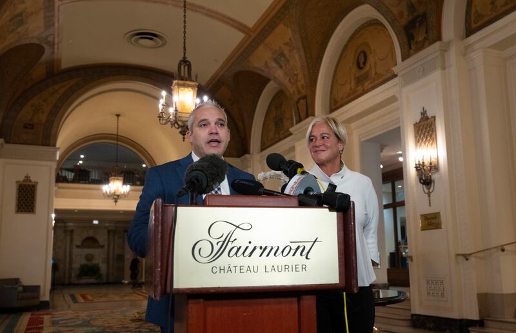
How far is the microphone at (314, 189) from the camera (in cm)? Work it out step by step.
Opposite edges: (288, 181), (347, 210)
Physical span parallel to the image plane ~ 19.6 cm
Apparent span = sqrt((347 - 288)**2 + (210 - 181)**2) = 66 px
Focal length ~ 510 px
Distance = focal length * physical span / apparent span = 510 * 19.6 / 66 = 151.5 cm
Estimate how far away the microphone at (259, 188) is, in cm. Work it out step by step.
Opposite edges: (233, 190), (283, 194)
Physical span parallel to the image plane ~ 15.2 cm
Apparent span = sqrt((283 - 233)**2 + (194 - 190)**2) = 50 px
Distance = focal length * physical span / apparent span = 510 * 15.2 / 50 = 155.0 cm
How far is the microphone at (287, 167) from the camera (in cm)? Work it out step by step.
Opposite edges: (267, 155), (305, 172)
Physical span parallel to the image plane ~ 14.8 cm
Apparent span = sqrt((305 - 267)**2 + (172 - 155)**2) = 42 px
Distance = focal length * physical span / apparent span = 510 * 14.8 / 42 = 179.7 cm
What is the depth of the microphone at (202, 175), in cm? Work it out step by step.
Opposite edges: (176, 196), (226, 161)
Physical span parallel to the image plane ~ 16.2 cm
Apparent span = sqrt((226 - 176)**2 + (196 - 161)**2) = 61 px
Distance = focal length * physical span / apparent span = 510 * 16.2 / 61 = 135.4 cm
